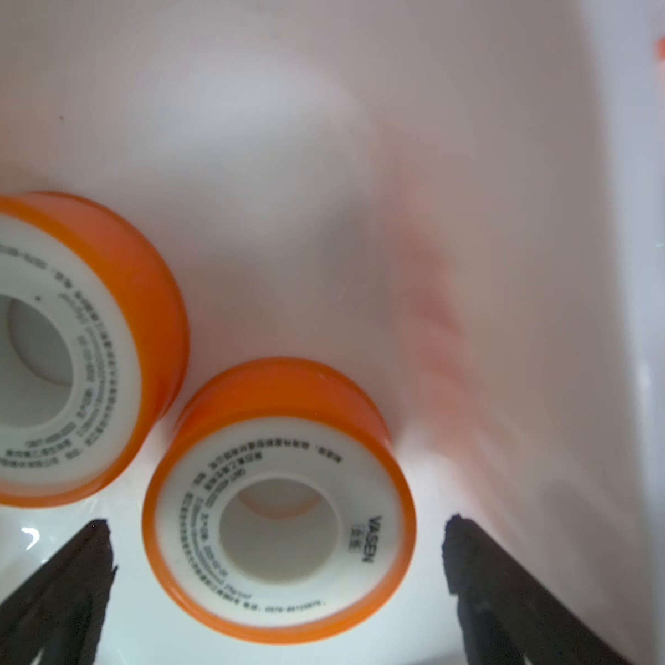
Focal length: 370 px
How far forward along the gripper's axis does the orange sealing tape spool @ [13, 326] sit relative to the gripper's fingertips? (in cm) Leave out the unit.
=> 2.5
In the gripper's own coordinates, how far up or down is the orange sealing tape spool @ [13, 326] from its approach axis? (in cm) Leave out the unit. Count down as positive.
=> -4.4
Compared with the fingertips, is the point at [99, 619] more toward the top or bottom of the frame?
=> bottom
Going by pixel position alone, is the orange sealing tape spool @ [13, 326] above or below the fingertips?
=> above
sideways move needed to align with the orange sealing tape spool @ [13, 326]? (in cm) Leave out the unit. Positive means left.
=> 7.3
